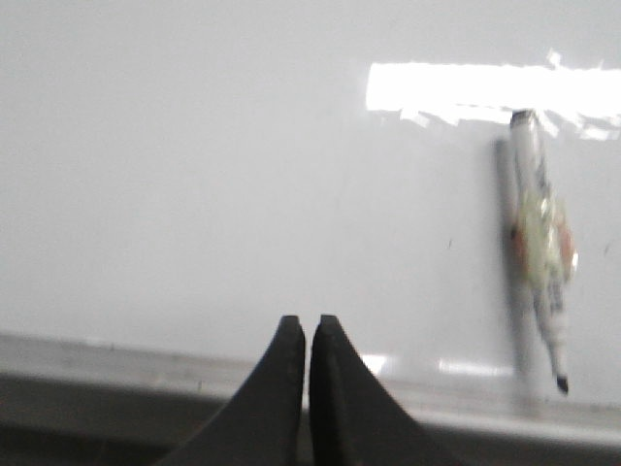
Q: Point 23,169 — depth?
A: about 28.3 cm
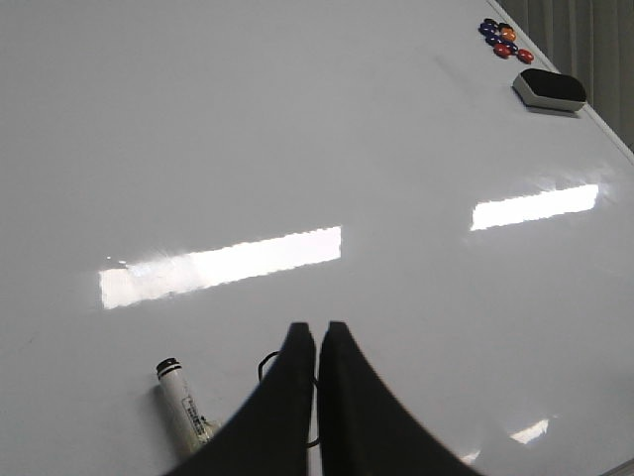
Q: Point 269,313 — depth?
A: about 37.9 cm
